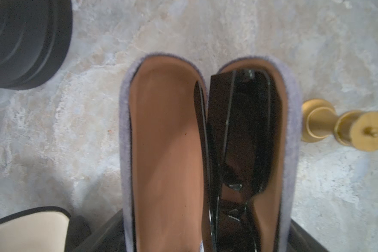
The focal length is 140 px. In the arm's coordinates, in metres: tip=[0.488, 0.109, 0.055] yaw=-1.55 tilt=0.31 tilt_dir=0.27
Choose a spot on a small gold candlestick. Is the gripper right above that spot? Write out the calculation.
Small gold candlestick: pixel (348, 128)
Spot straight below the gripper: (204, 183)
Offset right in the picture ≈ 0.071 m
Offset up in the picture ≈ 0.055 m
Picture right, in the arm's axes = (cos(yaw), sin(yaw)) = (cos(-1.55), sin(-1.55)) = (0.021, -1.000)
Picture up, in the arm's axes = (-sin(yaw), cos(yaw)) = (1.000, 0.021)
Move = offset right × picture right + offset up × picture up = 0.071 × (0.021, -1.000) + 0.055 × (1.000, 0.021) = (0.056, -0.070) m
New position = tip + move = (0.488, 0.109) + (0.056, -0.070) = (0.544, 0.039) m
Distance to move = √(0.056² + (-0.070)²) = 0.090 m
Lined up (within 0.02 m)? 0.090 ≥ 0.02, so no
